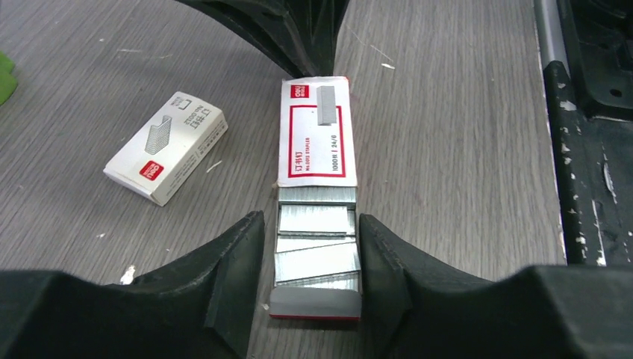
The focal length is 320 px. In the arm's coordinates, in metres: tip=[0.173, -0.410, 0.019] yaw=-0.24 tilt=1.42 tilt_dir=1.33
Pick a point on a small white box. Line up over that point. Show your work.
Small white box: pixel (159, 157)
Going straight down, the gripper lands at: (310, 220)
Error right in the image ≈ -0.071 m
Error up in the image ≈ 0.027 m
Image right, in the arm's axes = (cos(yaw), sin(yaw)) = (cos(-0.24), sin(-0.24)) = (0.971, -0.238)
Image up, in the arm's axes = (-sin(yaw), cos(yaw)) = (0.238, 0.971)
Move = error right × image right + error up × image up = -0.071 × (0.971, -0.238) + 0.027 × (0.238, 0.971) = (-0.063, 0.043) m
Goal = tip + move = (0.173, -0.410) + (-0.063, 0.043) = (0.110, -0.367) m
Distance to move = √((-0.063)² + 0.043²) = 0.076 m
Lined up to begin with (within 0.02 m)? 0.076 ≥ 0.02, so no
